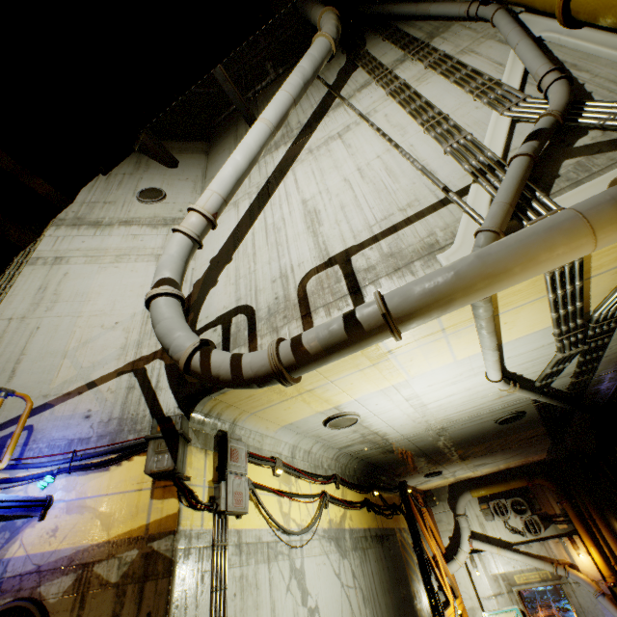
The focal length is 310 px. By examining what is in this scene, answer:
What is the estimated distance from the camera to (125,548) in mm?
3977

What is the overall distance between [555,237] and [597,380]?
722cm

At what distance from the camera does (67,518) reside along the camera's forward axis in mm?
4121

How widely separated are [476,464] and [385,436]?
8615 mm

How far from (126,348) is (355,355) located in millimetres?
4308

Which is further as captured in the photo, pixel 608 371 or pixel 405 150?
pixel 608 371

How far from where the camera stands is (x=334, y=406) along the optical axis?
251 inches

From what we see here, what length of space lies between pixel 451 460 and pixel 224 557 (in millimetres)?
10910

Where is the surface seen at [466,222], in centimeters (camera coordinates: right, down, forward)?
(209, -114, 409)

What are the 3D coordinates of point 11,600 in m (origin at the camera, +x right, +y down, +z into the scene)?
(-3.43, 3.37, 3.56)

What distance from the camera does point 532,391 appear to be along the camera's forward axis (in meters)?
6.89

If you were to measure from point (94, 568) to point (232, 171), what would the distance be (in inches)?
259

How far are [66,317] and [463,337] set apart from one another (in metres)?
7.49

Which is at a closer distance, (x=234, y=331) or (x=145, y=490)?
(x=145, y=490)

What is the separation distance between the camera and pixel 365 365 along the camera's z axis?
523 centimetres

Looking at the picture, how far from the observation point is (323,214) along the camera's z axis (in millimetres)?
5949

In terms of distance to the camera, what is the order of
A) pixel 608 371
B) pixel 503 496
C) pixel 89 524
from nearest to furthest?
pixel 89 524, pixel 608 371, pixel 503 496

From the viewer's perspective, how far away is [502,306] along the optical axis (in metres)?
4.49

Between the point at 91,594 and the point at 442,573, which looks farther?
the point at 442,573

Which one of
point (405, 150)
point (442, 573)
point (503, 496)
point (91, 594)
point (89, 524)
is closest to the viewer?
point (91, 594)

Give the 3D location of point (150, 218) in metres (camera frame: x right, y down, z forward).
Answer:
(-4.39, -2.51, 8.60)

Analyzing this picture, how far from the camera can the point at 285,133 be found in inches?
349

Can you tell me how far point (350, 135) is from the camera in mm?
6973
